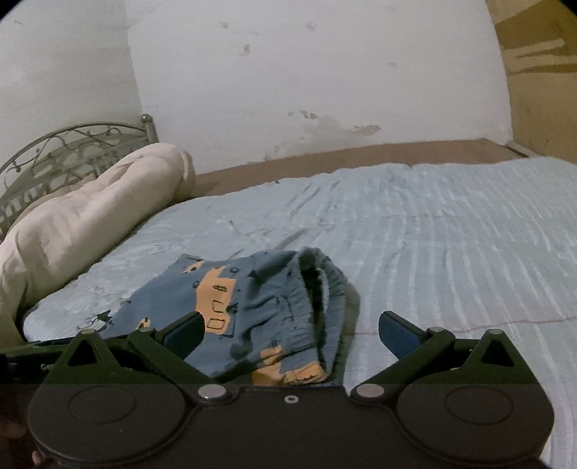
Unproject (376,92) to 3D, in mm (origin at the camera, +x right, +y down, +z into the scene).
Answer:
(423, -773, 1137)

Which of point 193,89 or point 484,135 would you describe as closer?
point 484,135

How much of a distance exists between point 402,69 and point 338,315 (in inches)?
52.84

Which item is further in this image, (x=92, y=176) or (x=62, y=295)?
(x=92, y=176)

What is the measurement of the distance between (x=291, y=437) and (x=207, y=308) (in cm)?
18.3

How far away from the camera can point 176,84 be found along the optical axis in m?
1.448

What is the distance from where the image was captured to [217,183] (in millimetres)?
1253

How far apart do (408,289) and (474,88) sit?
133.8cm

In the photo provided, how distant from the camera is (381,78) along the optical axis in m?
1.088

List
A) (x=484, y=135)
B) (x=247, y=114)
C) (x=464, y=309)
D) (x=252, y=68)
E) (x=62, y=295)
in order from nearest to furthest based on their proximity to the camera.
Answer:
1. (x=464, y=309)
2. (x=62, y=295)
3. (x=484, y=135)
4. (x=252, y=68)
5. (x=247, y=114)

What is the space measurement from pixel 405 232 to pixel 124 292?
0.395 meters

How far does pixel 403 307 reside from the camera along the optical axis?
0.199m

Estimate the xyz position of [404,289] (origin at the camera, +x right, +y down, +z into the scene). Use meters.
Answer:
(0.097, 0.037, 0.218)

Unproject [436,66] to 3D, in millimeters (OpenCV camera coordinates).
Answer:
(702, -876, 946)

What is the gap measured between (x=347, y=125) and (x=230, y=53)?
0.816 meters

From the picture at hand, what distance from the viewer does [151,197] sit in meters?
0.769

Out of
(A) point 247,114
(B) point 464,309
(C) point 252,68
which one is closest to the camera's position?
(B) point 464,309

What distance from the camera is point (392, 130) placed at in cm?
121.3

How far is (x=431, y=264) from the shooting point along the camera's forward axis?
236 mm

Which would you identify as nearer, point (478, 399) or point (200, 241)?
point (478, 399)

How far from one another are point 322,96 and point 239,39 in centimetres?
62.0

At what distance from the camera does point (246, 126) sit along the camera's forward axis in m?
1.476

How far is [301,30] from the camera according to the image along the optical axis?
1.071m
